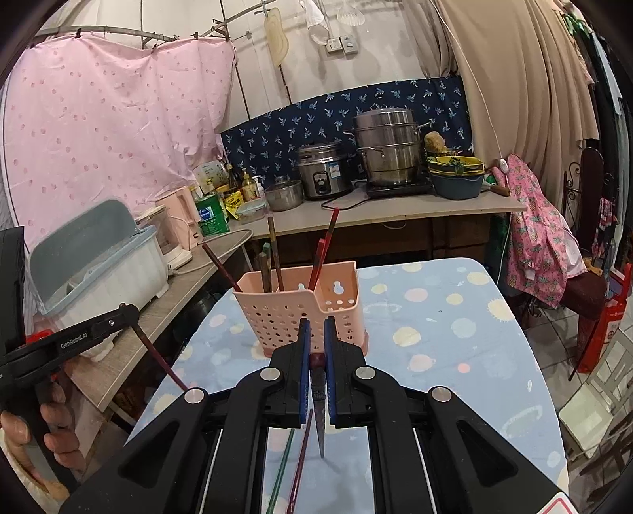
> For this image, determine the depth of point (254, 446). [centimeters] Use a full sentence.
The distance between the lens and point (254, 446) is 5 cm.
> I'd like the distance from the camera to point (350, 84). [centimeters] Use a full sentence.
Point (350, 84) is at a depth of 110 cm.
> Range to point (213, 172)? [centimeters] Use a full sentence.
Point (213, 172) lies at roughly 127 cm from the camera.
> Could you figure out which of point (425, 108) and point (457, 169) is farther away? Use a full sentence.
Of point (425, 108) and point (457, 169), the more remote from the camera is point (425, 108).
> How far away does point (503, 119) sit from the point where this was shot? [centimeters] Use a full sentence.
In this image, the depth of point (503, 119) is roughly 78 cm.
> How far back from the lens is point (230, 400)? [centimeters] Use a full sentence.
The depth of point (230, 400) is 6 cm.
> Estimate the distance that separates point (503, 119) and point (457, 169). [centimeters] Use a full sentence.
Going straight from point (503, 119) to point (457, 169) covers 57 cm.
